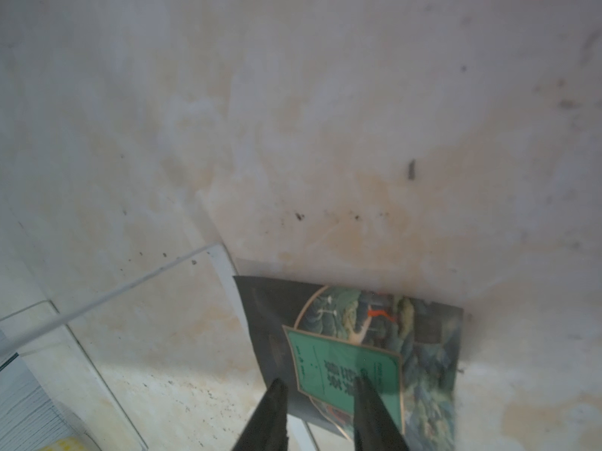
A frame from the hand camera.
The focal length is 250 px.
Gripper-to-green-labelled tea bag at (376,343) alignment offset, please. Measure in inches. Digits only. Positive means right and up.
[+0.8, +0.5]
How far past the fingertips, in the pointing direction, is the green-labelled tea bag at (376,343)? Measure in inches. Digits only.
0.3
